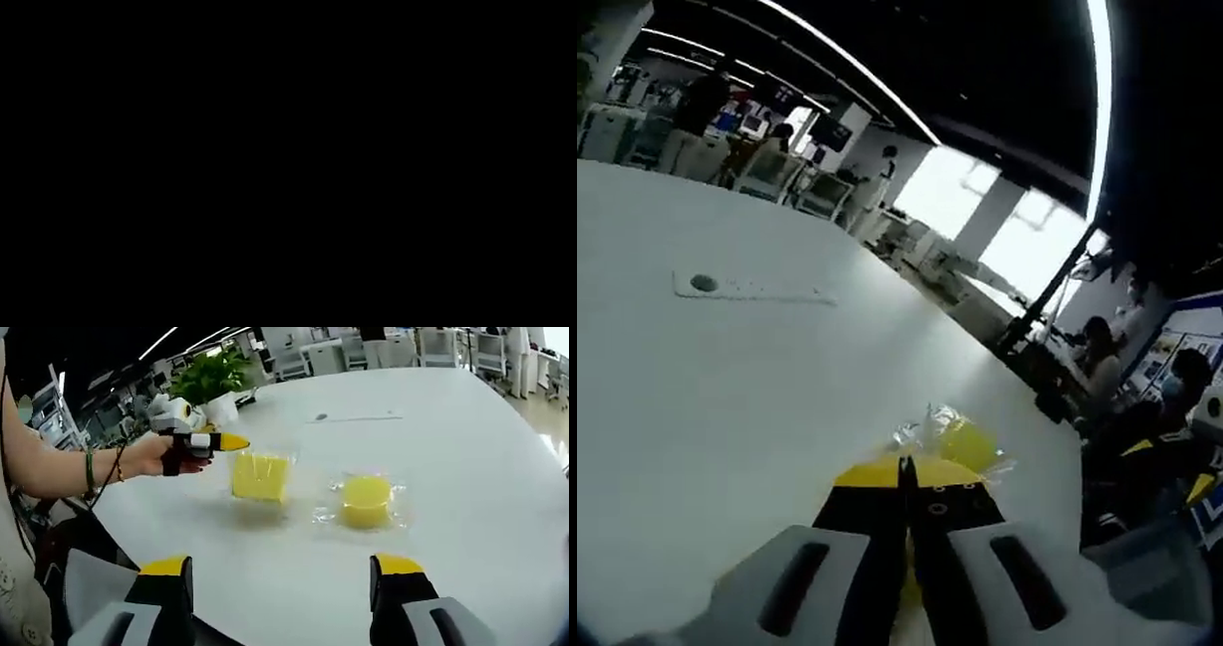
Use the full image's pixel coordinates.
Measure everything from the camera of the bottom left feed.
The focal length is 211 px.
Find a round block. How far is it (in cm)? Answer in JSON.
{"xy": [368, 500], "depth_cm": 27.5}
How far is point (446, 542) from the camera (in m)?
0.207
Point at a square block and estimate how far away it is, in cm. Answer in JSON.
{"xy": [259, 476], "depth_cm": 35.4}
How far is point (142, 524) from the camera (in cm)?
46.8
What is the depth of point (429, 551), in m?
0.211
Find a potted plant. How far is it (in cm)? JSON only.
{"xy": [209, 381], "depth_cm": 70.1}
